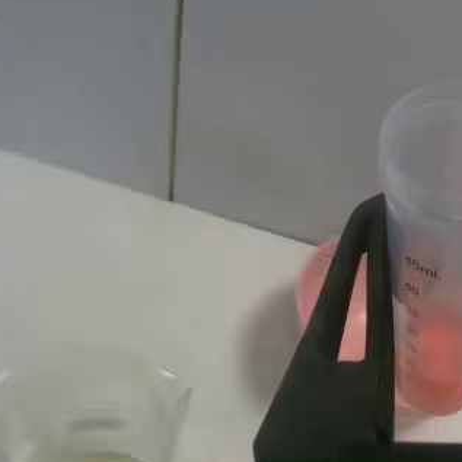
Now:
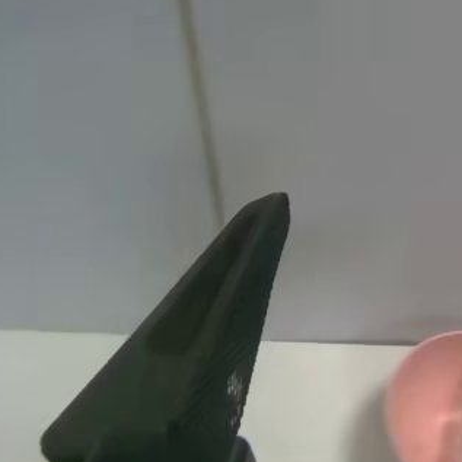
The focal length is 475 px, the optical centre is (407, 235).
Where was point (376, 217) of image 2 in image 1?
[346, 90]
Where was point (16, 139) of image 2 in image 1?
out of view
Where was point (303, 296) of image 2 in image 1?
[251, 166]
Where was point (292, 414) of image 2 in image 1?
[207, 281]
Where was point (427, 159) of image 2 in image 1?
[411, 33]
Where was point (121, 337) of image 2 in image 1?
[48, 166]
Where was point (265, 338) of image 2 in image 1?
[201, 209]
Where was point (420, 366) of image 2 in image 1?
hidden
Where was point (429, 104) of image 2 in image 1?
out of view
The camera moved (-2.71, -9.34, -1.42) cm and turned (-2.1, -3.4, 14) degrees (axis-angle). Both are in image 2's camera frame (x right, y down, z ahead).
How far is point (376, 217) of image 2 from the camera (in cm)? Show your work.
Match in image 1: (346, 90)
Lens distortion: small
With the camera's turn undone = (346, 90) rotated by (2.1, 3.4, -14) degrees = (338, 88)
Shift in y = 88 - 217 = -129 px
Pixels from centre = 88 - 235 = -147 px
Depth = (focal length * move down - pixels from centre * move ahead) / shift = (475 * (-9.34) - (-147) * (-1.42)) / (-129) = (-4436.5 - 208.74) / (-129) = -4645.24 / (-129) = 36.0 cm
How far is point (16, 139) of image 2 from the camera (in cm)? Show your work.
Match in image 1: out of view, so can't triangulate
Estimated depth ≈ 29.4 cm
